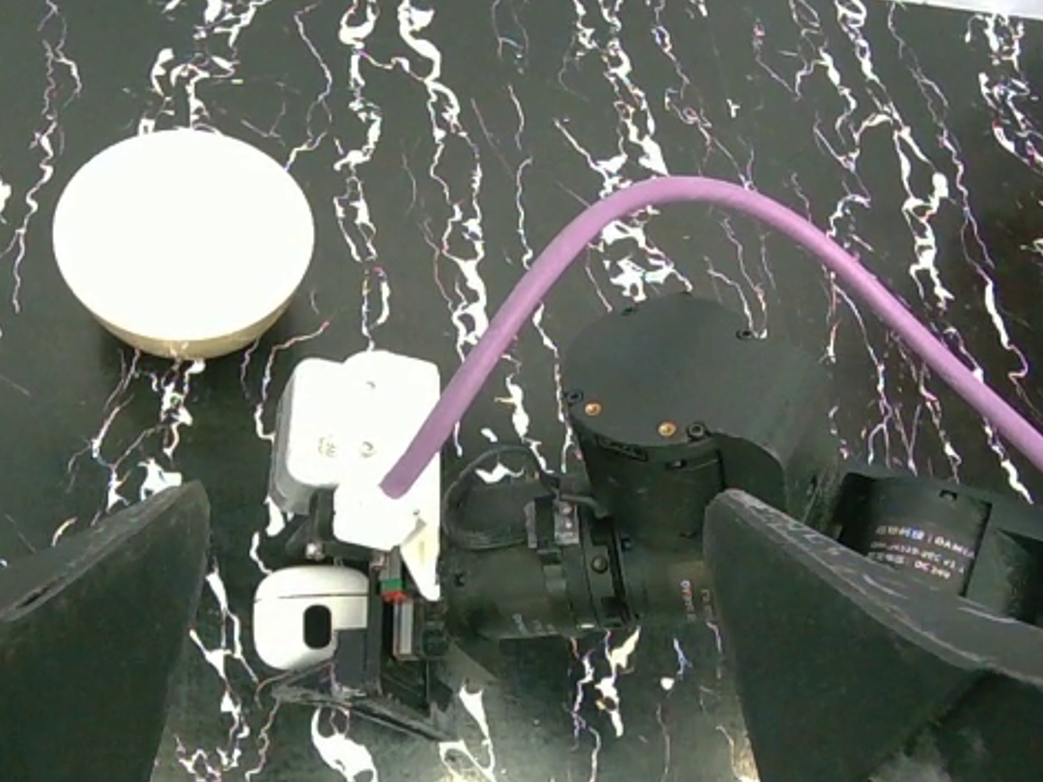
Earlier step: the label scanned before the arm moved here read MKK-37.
What's the minimum gripper opening that fits around the cream round puck seen at <180, 241>?

roughly 11.7 cm

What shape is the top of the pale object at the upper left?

Round

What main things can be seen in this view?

A pale round object, a purple cable, black and white robot parts, and dark gripper fingers

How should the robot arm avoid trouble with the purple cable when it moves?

Move slowly and leave the cable enough slack so it isn't pulled or snagged.

distance from camera to the cream round puck seen at <180, 241>?

roughly 40.0 cm

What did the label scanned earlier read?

MKK-37

